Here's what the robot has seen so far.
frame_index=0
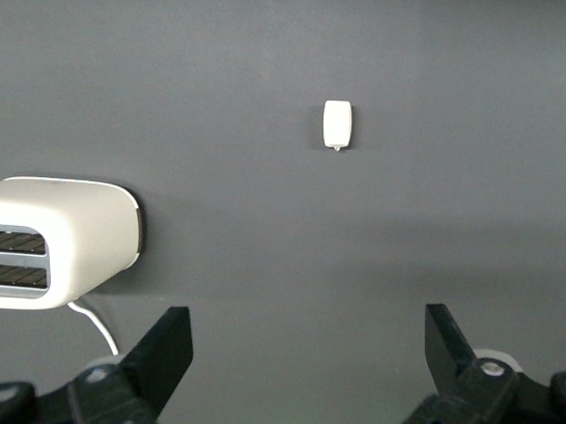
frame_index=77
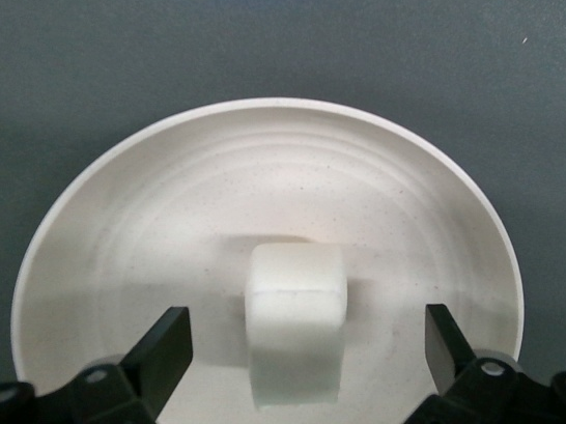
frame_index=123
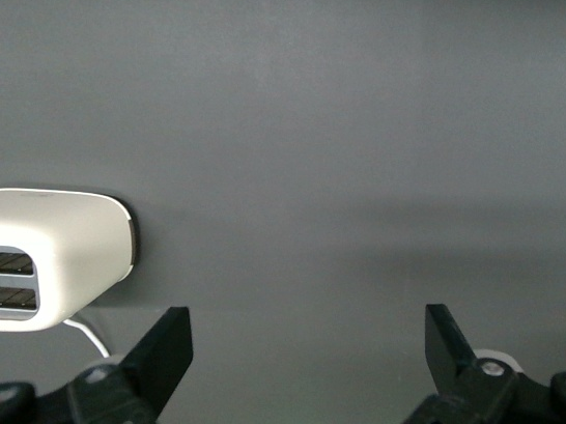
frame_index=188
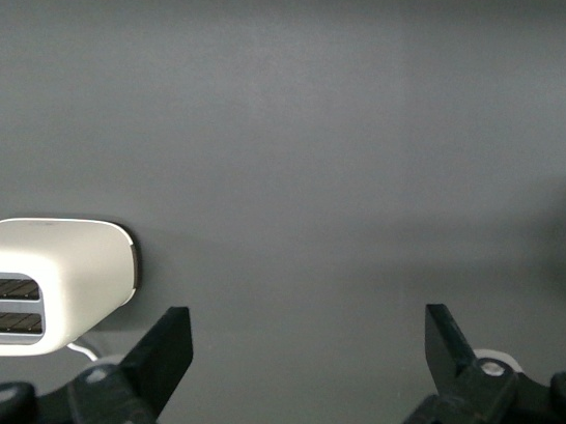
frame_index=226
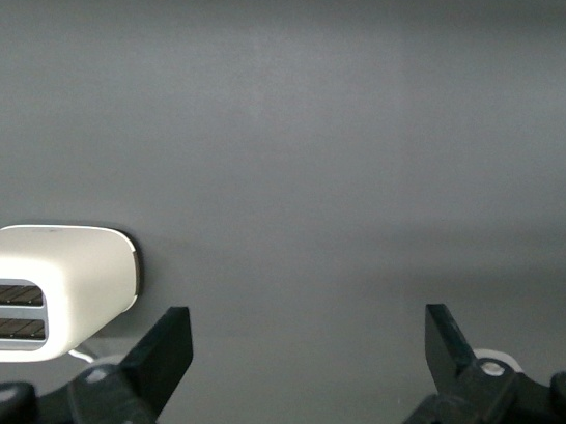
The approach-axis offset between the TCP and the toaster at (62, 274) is 29 cm.
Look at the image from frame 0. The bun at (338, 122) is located 40 cm from the end effector's fingertips.
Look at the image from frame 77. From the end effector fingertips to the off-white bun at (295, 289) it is 3 cm.
